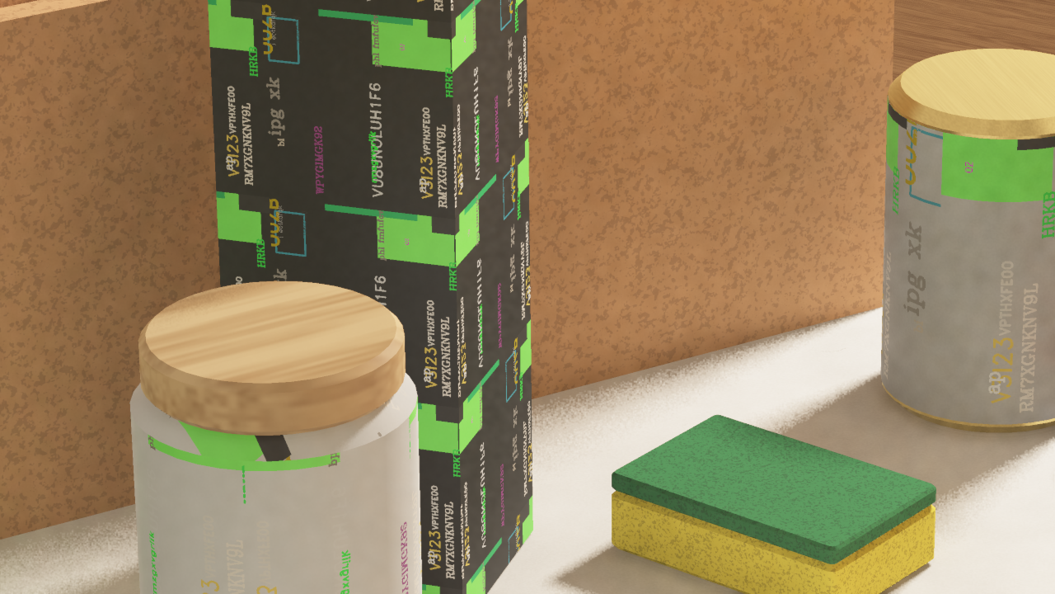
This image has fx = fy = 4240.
The jar at (276, 445) appears at a camera distance of 1.10 metres.
Looking through the camera, the point at (326, 512) is about 1.11 metres away.
Relative to the camera, the point at (583, 346) sits at a depth of 1.43 metres.
